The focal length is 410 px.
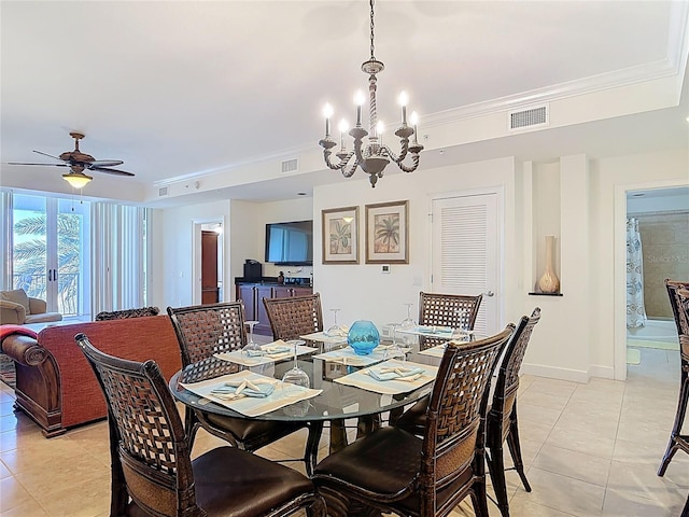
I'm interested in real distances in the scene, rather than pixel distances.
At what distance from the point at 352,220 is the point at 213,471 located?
4657 mm

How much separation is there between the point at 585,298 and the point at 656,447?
6.23 ft

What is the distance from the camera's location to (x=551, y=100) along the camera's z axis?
364 cm

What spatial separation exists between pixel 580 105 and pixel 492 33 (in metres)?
1.33

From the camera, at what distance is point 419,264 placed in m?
5.38

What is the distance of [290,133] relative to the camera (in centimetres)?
483

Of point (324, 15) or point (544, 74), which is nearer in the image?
point (324, 15)

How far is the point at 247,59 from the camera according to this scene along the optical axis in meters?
3.07

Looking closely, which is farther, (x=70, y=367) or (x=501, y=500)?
(x=70, y=367)

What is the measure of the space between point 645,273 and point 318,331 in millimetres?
7163

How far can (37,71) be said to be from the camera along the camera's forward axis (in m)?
3.29

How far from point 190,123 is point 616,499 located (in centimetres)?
480

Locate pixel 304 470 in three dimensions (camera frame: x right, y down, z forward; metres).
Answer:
(-0.26, 1.35, 2.64)

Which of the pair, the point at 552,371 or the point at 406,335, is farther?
the point at 552,371

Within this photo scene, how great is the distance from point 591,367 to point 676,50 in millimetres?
3310

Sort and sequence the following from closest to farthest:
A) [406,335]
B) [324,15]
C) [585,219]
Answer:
[324,15]
[406,335]
[585,219]

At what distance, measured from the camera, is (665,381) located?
14.8ft

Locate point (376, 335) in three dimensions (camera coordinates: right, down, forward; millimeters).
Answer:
(181, 440, 2359)

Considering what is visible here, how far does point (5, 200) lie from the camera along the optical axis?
6.97 metres

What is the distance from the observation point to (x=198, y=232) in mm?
8391

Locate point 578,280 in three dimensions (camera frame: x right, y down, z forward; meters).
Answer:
(2.58, 0.24, 4.55)

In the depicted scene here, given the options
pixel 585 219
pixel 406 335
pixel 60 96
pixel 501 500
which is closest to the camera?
pixel 501 500

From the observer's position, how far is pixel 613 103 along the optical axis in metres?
3.39
